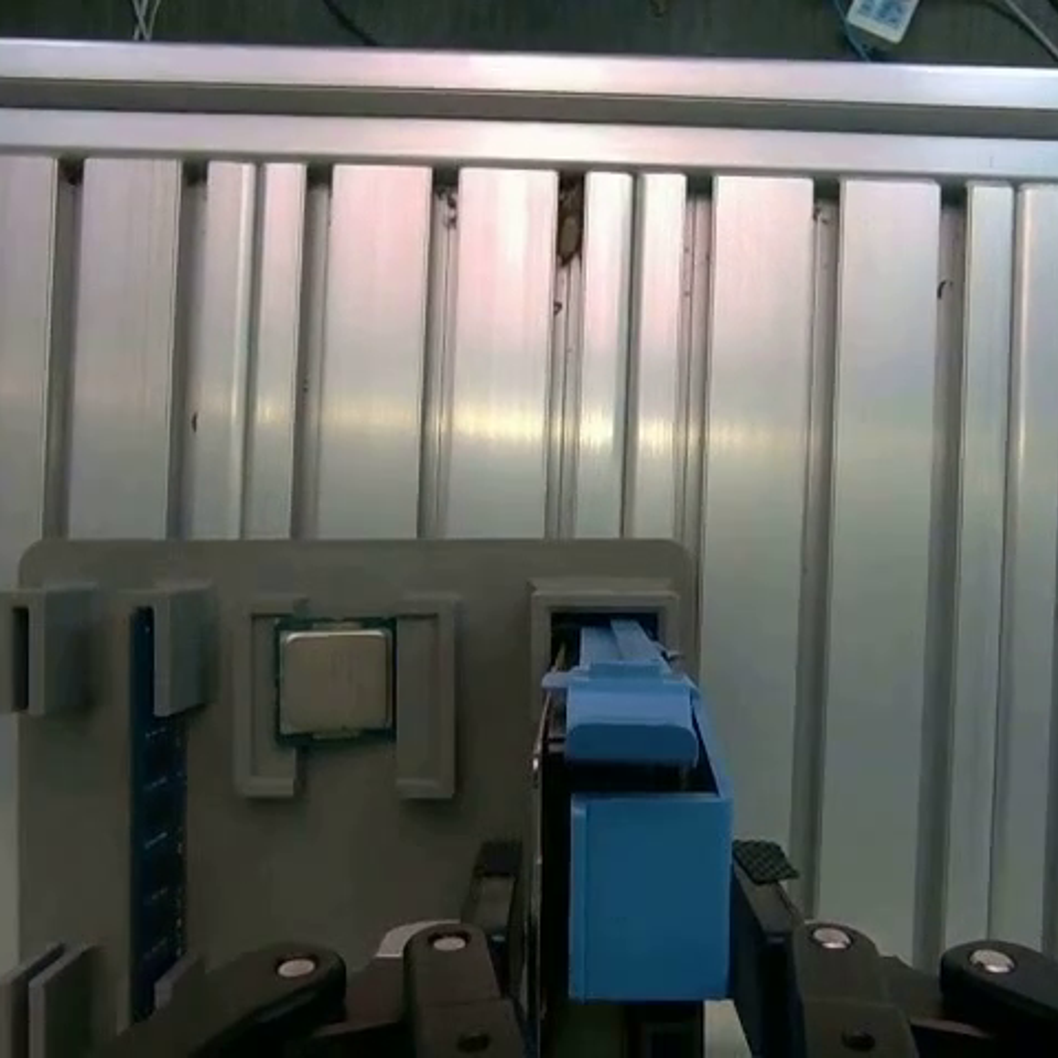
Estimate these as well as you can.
What's the minimum gripper opening that fits around the processor chip?
A: 0.016 meters
B: 0.032 meters
B

Estimate the true distance between the slatted metal table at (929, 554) and the processor chip at (336, 682).
A: 0.101 meters
B: 0.629 meters
C: 0.342 meters
D: 0.185 meters
D

Between the blue carrier and the memory stick, what's closest to the camera?
A: the memory stick
B: the blue carrier
B

